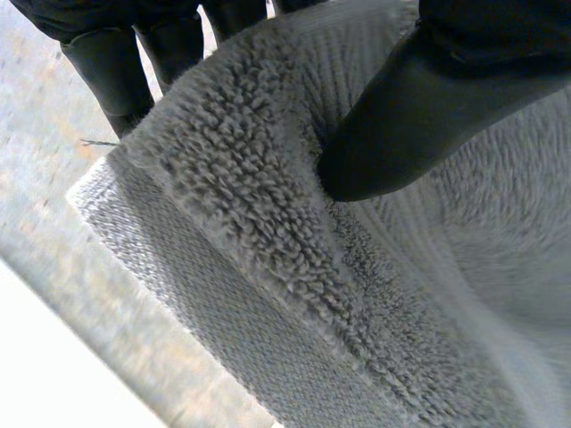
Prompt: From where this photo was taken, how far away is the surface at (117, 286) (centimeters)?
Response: 59.2 centimeters

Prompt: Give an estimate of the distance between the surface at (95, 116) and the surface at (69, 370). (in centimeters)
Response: 41.8 centimeters

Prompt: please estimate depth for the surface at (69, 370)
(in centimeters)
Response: 55.6 centimeters

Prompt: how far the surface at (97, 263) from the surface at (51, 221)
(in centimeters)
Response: 10.3 centimeters

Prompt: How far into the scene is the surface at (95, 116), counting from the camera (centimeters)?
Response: 58.5 centimeters

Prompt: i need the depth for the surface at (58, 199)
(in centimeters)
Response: 58.6 centimeters

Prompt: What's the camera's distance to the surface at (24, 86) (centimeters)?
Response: 56.6 centimeters

